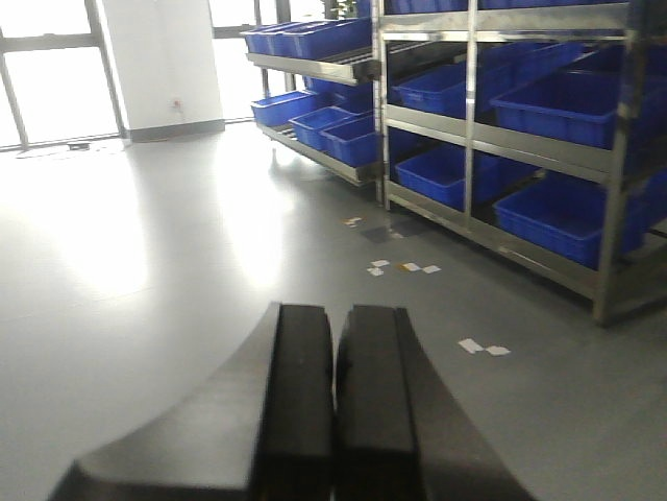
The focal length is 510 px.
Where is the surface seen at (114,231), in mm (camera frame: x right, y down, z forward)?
(-1077, 14, 2682)

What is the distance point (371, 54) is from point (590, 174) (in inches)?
62.79

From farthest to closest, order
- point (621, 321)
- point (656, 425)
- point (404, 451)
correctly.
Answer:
point (621, 321), point (656, 425), point (404, 451)

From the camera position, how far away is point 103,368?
160.1 cm

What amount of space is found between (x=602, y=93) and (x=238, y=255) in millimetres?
1614

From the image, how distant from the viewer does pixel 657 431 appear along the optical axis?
1288mm

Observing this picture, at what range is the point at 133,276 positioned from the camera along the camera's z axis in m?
2.194

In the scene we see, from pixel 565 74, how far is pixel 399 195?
94.8 cm

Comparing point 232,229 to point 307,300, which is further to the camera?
point 232,229

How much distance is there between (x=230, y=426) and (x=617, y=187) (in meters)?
1.814

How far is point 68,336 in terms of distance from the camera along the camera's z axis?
1.775 m

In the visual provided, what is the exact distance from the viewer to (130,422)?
141.4 cm

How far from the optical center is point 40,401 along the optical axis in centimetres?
148.3

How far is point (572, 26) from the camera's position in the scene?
157.2 cm

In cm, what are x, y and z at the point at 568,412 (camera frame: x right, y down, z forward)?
(64.9, 48.5, 136.5)

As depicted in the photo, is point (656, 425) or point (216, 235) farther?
point (216, 235)

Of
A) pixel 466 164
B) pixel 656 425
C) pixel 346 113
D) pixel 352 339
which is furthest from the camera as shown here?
pixel 346 113

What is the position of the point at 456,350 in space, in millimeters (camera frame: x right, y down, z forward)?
(425, 382, 1623)

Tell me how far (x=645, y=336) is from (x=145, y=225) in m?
2.266

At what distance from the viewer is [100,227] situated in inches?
108.42

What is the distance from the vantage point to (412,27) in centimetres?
223.6

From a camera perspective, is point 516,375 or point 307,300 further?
point 307,300

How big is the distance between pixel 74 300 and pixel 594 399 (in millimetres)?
1813
